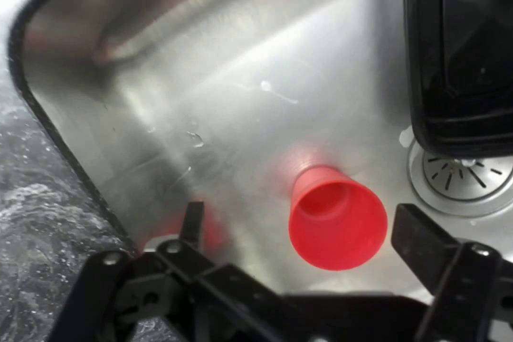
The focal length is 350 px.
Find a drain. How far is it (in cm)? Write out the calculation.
Location: (463, 179)
Endpoints: (424, 175), (508, 179)
Apparent span = sqrt((508 - 424)^2 + (179 - 175)^2) = 84 px
Real span ≈ 7.8 cm
Distance from the camera = focal length * real span / apparent span = 350 * 7.8 / 84 = 32.5 cm
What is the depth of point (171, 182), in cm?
35.8
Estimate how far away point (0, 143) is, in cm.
23.0
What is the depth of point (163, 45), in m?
0.326
